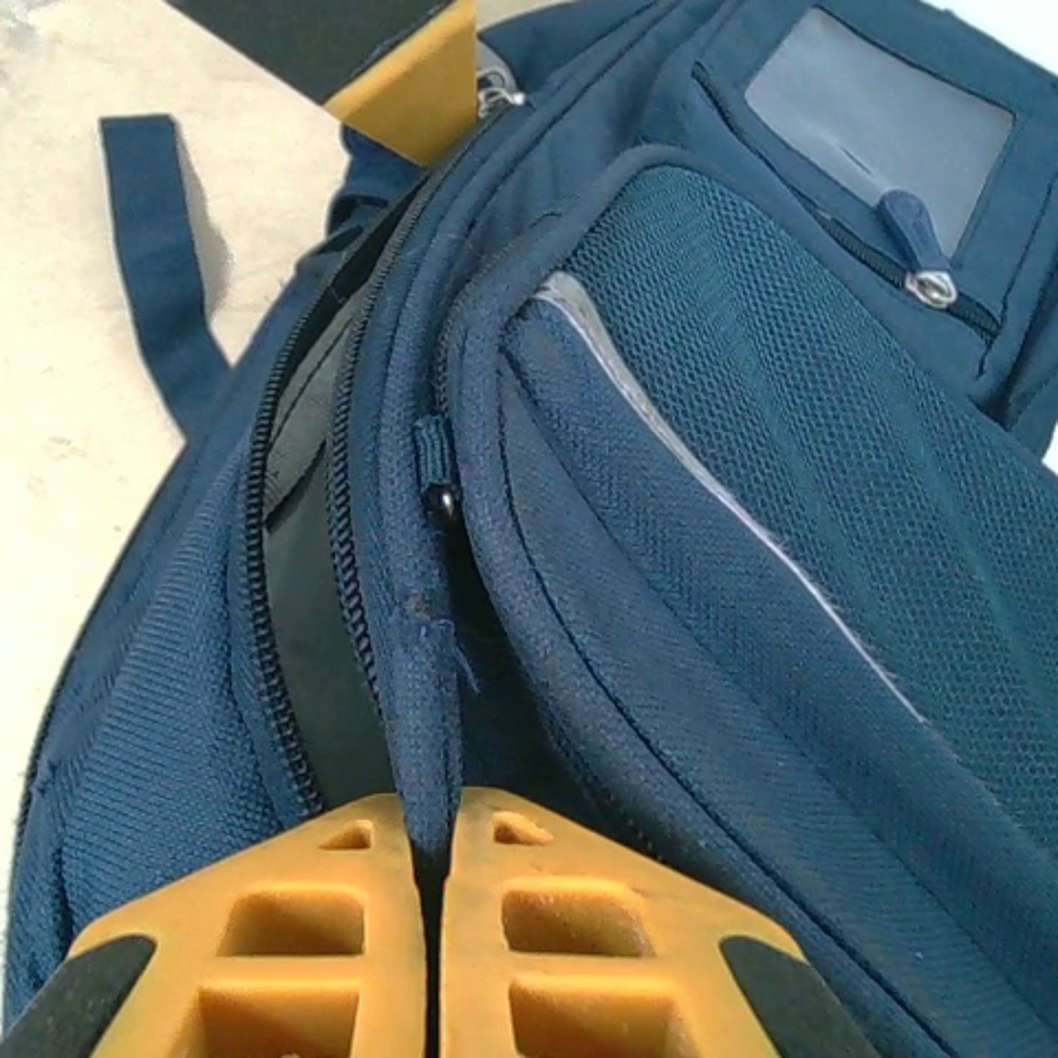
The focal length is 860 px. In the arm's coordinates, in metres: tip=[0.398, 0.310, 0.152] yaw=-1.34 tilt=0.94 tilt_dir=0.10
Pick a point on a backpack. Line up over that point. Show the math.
Backpack: at (666, 479)
Spot straight below the gripper: (358, 912)
Offset right in the image ≈ 0.029 m
Offset up in the image ≈ 0.048 m
Image right, in the arm's axes = (cos(yaw), sin(yaw)) = (cos(-1.34), sin(-1.34)) = (0.229, -0.973)
Image up, in the arm's axes = (-sin(yaw), cos(yaw)) = (0.973, 0.229)
Move = offset right * image right + offset up * image up = 0.029 * (0.229, -0.973) + 0.048 * (0.973, 0.229) = (0.053, -0.017) m
Target = tip + move = (0.398, 0.310) + (0.053, -0.017) = (0.451, 0.293) m
Distance to move = sqrt(0.053^2 + (-0.017)^2) = 0.056 m
Lined up already (within 0.02 m)? 0.056 >= 0.02, so no
